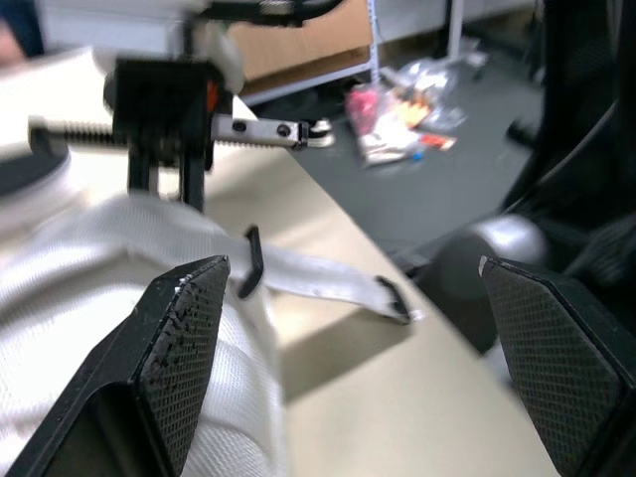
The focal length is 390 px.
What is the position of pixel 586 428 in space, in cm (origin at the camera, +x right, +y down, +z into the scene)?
(4.4, 3.1, 6.3)

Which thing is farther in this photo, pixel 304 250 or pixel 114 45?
pixel 304 250

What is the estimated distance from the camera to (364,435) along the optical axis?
15.0 cm

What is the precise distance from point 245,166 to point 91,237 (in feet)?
0.615

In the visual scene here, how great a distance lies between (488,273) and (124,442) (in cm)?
8.8

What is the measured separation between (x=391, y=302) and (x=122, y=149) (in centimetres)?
14.2

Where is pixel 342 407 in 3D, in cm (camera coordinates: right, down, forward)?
(1.0, 7.0, 16.0)

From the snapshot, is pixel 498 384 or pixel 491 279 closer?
pixel 491 279

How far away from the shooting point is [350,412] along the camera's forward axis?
0.518ft

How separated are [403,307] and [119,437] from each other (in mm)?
144

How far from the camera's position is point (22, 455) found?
0.165 feet

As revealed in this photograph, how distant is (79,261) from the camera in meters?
0.113

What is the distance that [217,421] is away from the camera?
9.3 cm

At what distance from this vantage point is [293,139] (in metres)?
0.184

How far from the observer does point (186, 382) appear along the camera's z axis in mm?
71

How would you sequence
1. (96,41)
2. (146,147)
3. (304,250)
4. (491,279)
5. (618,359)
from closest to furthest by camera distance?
(618,359) < (491,279) < (96,41) < (146,147) < (304,250)

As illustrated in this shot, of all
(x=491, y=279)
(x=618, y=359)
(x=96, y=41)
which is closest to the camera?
(x=618, y=359)

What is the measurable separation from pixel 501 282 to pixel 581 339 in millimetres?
30

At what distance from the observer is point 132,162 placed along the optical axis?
0.174 metres

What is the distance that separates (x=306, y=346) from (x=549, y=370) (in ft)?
0.406

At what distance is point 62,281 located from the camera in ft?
0.366

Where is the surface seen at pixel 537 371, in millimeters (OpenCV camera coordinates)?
(44, 27, 77)
